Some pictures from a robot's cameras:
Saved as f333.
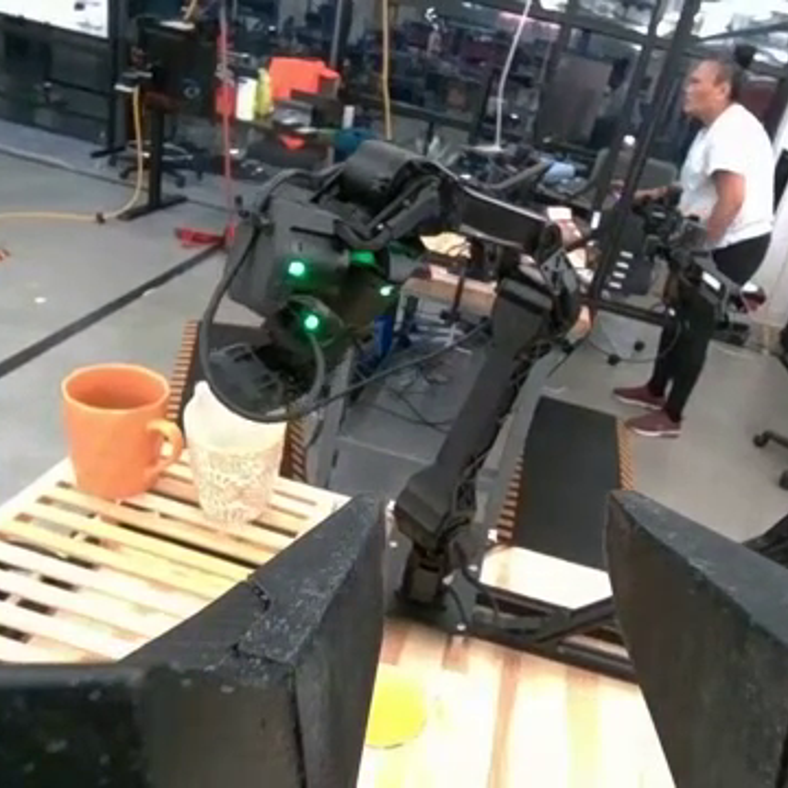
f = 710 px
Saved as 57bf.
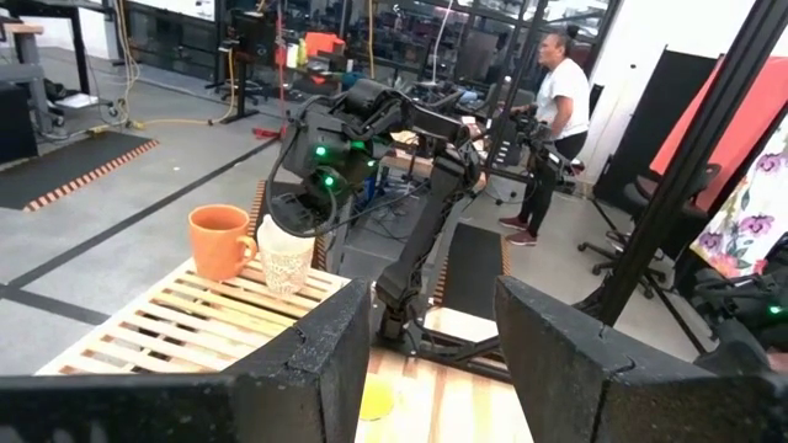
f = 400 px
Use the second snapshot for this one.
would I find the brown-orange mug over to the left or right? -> left
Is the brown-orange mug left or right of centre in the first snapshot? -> left
